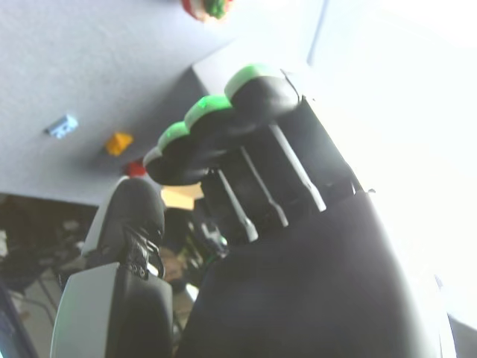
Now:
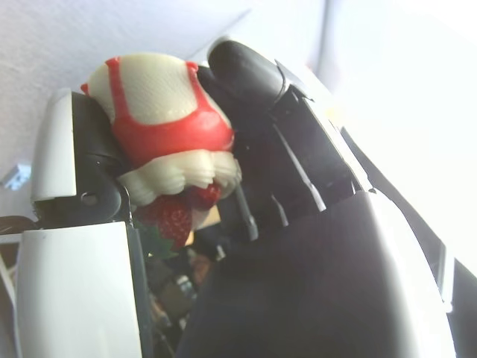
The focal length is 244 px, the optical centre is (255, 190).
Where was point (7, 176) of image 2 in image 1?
[54, 124]
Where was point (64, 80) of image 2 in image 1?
[131, 50]
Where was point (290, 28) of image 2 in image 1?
[288, 41]
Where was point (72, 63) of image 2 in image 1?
[142, 37]
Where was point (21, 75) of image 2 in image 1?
[106, 39]
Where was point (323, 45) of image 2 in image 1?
[308, 59]
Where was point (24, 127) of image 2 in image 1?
[88, 81]
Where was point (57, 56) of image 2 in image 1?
[135, 30]
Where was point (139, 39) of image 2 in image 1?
[191, 29]
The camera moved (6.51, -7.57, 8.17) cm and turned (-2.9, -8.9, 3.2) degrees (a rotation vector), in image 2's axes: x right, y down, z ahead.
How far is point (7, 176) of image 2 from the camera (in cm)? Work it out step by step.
In image 1: (54, 124)
Lens distortion: too large to triangulate
Depth ≈ 27.5 cm
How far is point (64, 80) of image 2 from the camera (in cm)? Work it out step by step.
In image 1: (131, 50)
Lens distortion: small
Without the rotation = (131, 50) rotated by (2.9, 8.9, -3.2) degrees = (165, 49)
Disparity in x = 165 - 64 = 101 px
Pixels from centre = 165 - 255 = -90 px
Depth = (focal length · move right - pixels from centre · move ahead) / disparity = (244 · 6.51 - (-90) · 8.17) / 101 = (1588.44 - (-735.3)) / 101 = 2323.74 / 101 = 23.0 cm
